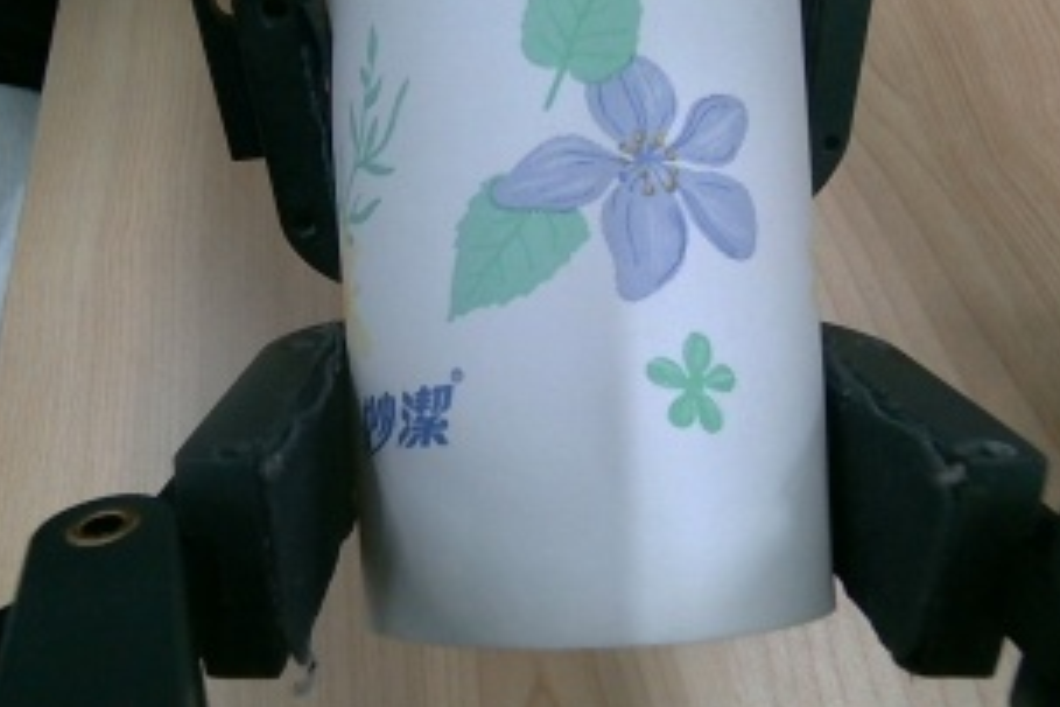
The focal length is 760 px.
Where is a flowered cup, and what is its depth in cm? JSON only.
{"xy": [568, 82], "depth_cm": 6.7}
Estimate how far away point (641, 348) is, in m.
0.068
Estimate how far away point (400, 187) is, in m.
0.072
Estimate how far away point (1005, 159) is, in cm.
20.6
